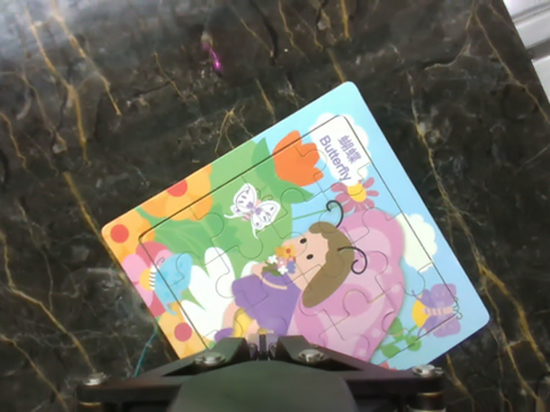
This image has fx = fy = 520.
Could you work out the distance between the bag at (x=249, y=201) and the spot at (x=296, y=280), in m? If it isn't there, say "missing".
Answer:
missing
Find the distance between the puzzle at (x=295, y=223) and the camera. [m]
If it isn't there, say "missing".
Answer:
0.264
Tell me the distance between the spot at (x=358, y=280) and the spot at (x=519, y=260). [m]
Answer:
0.090
